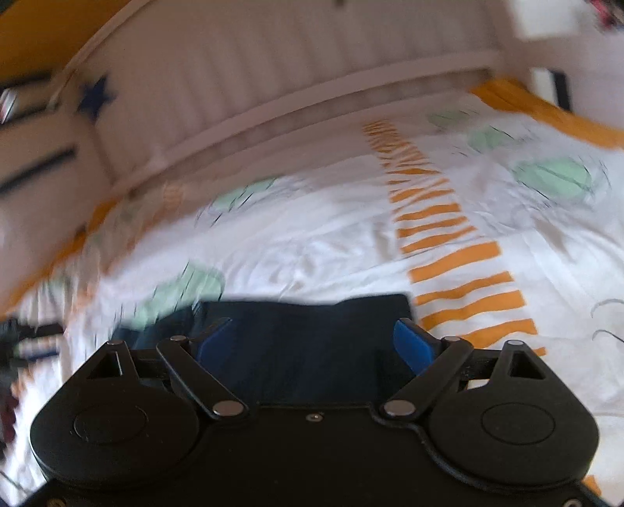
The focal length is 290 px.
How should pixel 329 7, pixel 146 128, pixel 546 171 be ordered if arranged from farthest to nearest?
1. pixel 146 128
2. pixel 329 7
3. pixel 546 171

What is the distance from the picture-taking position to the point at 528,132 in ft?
1.484

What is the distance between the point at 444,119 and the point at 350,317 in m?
0.739

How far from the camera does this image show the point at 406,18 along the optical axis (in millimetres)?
740

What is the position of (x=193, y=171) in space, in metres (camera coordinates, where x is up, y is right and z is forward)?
(0.366, -0.528, 1.149)

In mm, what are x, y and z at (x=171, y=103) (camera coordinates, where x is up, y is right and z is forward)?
(645, -610, 997)

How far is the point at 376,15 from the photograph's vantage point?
29.60 inches

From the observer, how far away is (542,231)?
230 millimetres

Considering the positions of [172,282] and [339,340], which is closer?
[339,340]

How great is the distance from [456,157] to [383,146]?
249mm

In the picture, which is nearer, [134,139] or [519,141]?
[519,141]

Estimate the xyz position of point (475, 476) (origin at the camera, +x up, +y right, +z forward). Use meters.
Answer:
(-0.038, 0.027, 0.033)

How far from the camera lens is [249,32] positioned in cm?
83.1

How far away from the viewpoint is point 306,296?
0.323 m

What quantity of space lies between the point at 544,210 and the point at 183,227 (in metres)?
0.825

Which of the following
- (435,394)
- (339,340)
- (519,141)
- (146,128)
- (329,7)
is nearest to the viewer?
(435,394)

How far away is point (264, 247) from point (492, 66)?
1.002 meters

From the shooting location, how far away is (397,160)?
1.937 ft

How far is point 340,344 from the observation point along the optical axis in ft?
0.724

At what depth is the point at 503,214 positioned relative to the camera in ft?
0.989

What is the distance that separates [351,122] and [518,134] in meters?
0.600

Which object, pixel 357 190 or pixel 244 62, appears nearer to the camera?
pixel 357 190

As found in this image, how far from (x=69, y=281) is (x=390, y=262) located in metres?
0.933
